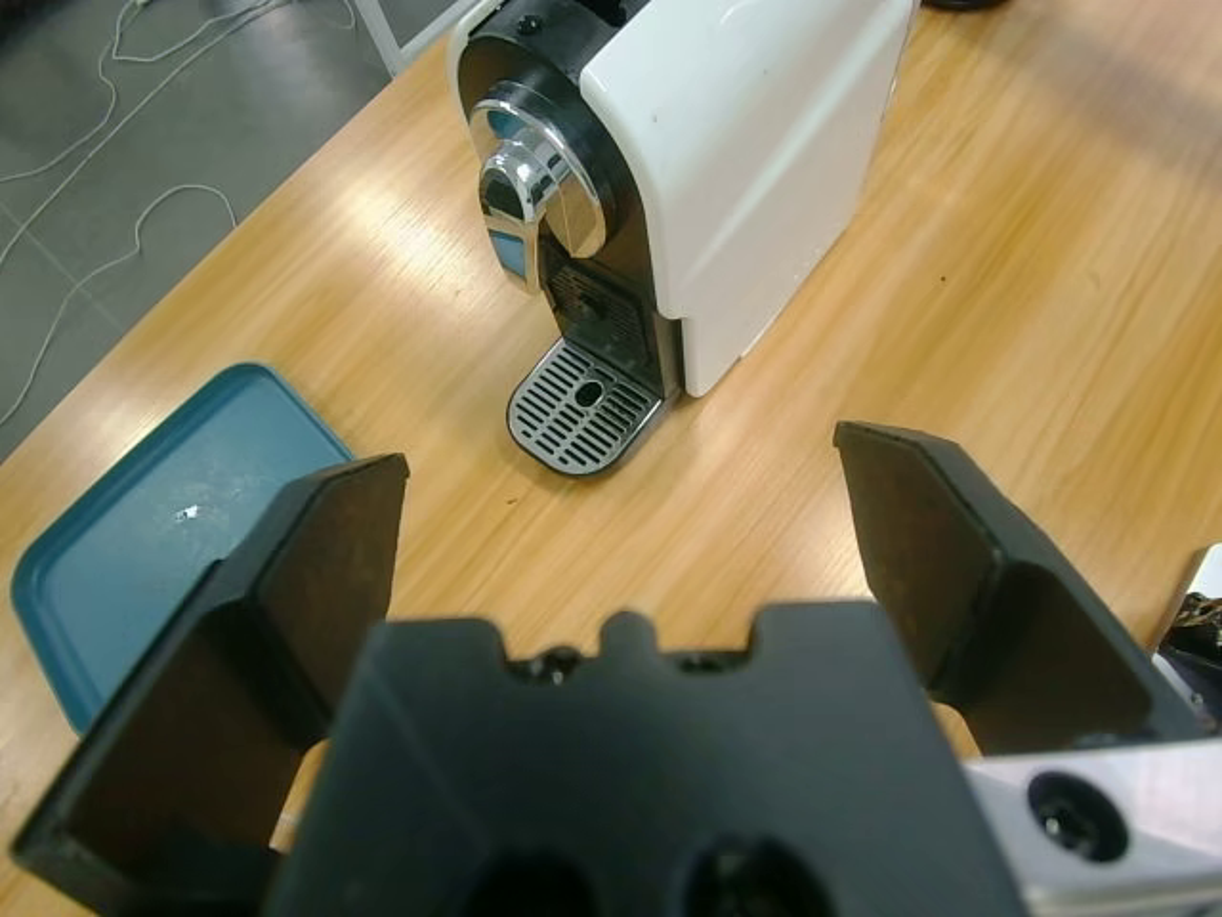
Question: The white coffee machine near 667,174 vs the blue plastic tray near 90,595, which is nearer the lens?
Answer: The white coffee machine

